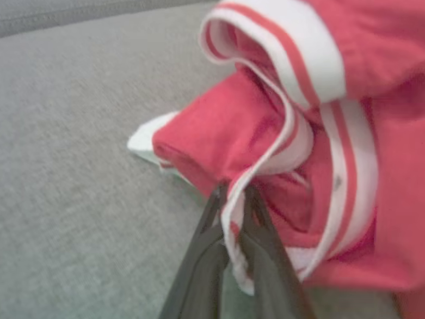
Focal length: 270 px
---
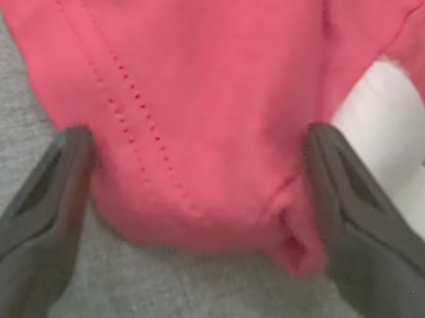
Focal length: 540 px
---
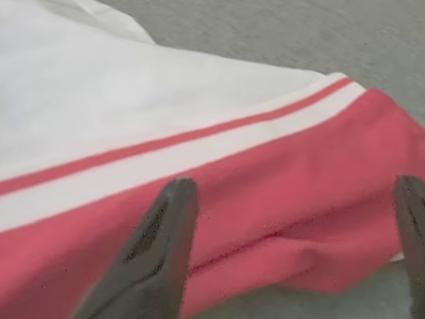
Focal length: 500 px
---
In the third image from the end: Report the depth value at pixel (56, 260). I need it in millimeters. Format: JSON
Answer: {"answer_mm": 100}
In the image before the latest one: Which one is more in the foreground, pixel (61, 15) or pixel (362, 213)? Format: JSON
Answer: {"answer": "pixel (362, 213)"}
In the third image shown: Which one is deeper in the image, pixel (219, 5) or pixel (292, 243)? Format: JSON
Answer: {"answer": "pixel (219, 5)"}
